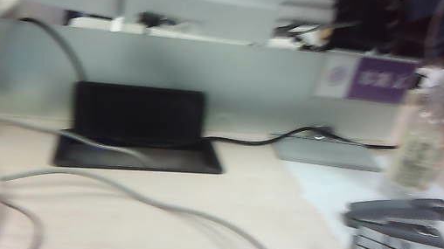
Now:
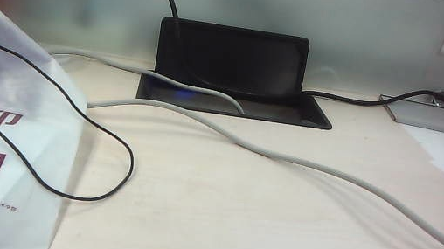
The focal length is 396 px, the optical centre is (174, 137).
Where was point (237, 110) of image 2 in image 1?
[142, 164]
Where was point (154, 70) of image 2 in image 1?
[69, 129]
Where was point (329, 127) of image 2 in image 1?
[222, 171]
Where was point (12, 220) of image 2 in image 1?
out of view
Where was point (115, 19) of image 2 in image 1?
[30, 85]
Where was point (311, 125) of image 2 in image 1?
[206, 171]
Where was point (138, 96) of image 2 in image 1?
[52, 158]
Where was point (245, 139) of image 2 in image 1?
[146, 193]
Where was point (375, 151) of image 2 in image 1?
[257, 191]
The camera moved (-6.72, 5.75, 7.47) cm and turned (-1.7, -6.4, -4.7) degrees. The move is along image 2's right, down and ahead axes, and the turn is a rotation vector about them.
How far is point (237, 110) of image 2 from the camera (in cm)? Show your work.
In image 1: (142, 164)
Lens distortion: small
Without the rotation = (142, 164) rotated by (1.7, 6.4, 4.7) degrees = (185, 151)
Disparity in x = 185 - 237 = -52 px
Pixels from centre = 185 - 174 = 11 px
Depth = (focal length × move right - pixels from centre × move ahead) / disparity = (396 × (-6.72) - 11 × 7.47) / (-52) = (-2661.12 - 82.17) / (-52) = -2743.29 / (-52) = 52.8 cm
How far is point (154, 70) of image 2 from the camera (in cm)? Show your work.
In image 1: (69, 129)
Lens distortion: small
Without the rotation = (69, 129) rotated by (1.7, 6.4, 4.7) degrees = (116, 111)
Disparity in y = 111 - 70 = 41 px
Pixels from centre = 111 - 137 = -26 px
Depth = (focal length × move down - pixels from centre × move ahead) / disparity = (396 × 5.75 - (-26) × 7.47) / 41 = (2277 - (-194.22)) / 41 = 2471.22 / 41 = 60.3 cm
